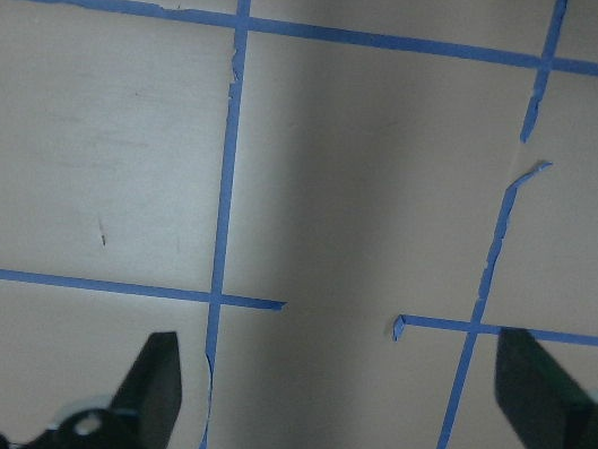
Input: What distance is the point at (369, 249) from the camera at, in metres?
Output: Roughly 0.466 m
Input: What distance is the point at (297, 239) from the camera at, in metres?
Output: Roughly 0.463 m
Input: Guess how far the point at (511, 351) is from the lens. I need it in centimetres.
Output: Roughly 13.4 cm
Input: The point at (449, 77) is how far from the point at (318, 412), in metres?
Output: Roughly 0.336 m
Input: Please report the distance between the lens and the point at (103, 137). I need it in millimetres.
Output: Roughly 431 mm
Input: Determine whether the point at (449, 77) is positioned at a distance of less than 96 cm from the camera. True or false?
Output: True
